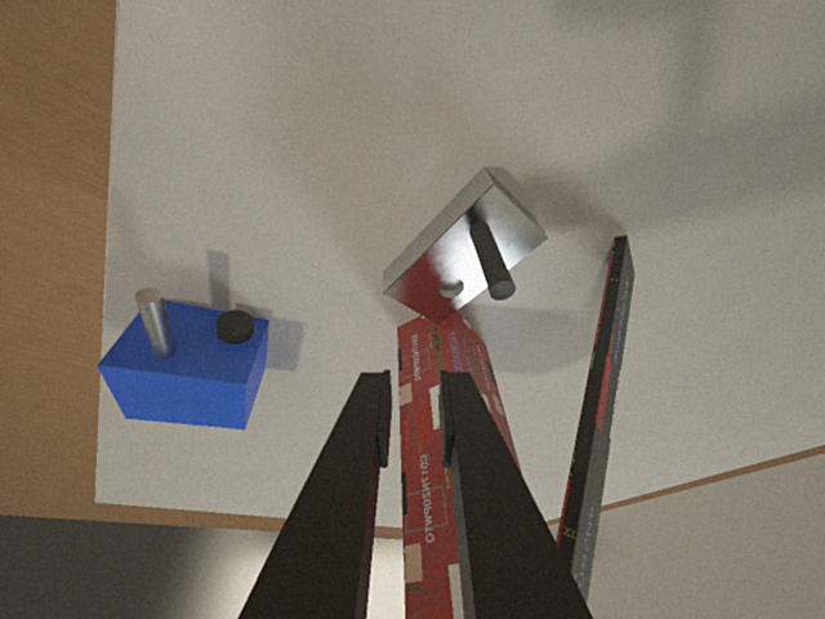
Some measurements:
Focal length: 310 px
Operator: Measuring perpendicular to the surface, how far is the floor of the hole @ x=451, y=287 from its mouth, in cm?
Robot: 0.7 cm
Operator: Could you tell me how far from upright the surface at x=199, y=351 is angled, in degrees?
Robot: 0 deg
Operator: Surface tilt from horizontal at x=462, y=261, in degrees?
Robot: 0 deg
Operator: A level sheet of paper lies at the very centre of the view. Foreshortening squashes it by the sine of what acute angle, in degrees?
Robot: 45 deg
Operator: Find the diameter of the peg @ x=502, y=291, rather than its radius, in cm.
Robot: 1.2 cm
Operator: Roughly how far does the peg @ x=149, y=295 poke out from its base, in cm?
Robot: 5.2 cm
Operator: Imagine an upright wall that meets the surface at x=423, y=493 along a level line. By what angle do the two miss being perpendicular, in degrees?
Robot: 90 deg
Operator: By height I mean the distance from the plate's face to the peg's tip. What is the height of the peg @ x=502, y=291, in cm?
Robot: 5.0 cm
